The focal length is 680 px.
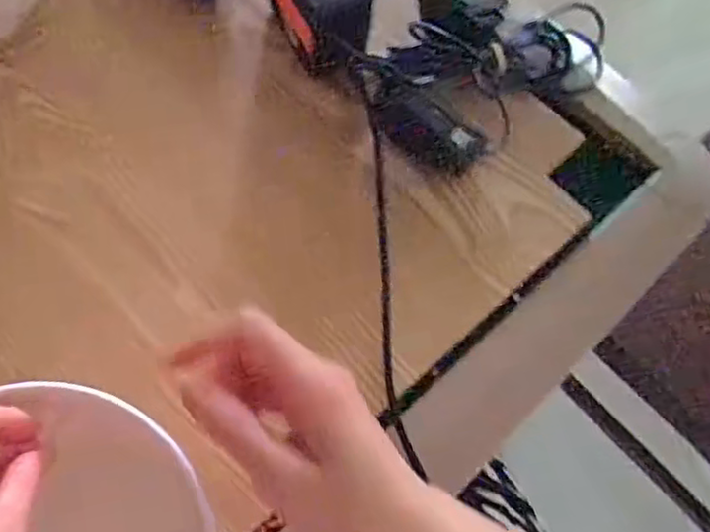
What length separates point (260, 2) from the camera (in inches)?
20.90

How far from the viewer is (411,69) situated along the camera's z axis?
1.607 ft

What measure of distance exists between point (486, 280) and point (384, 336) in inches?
3.27

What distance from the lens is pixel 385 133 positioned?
0.49 meters

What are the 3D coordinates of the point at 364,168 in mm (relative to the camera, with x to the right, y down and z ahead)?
(4, -65, 474)

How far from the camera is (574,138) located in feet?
1.69

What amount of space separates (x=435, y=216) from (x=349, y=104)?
99mm

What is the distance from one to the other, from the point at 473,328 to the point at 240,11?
0.30m

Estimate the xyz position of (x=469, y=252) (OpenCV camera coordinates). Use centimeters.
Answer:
(7.5, -0.8, 48.5)

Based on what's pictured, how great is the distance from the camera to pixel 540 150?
0.51 m

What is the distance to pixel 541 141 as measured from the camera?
1.668ft

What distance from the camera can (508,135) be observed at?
1.650 feet

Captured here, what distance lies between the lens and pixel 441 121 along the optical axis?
49.3 cm

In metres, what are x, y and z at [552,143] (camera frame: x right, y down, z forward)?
(0.133, -0.084, 0.511)

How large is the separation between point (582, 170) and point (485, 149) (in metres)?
0.07

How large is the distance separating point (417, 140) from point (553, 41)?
13.0 cm

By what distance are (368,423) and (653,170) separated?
32.9 cm

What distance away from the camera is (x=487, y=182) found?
1.632ft
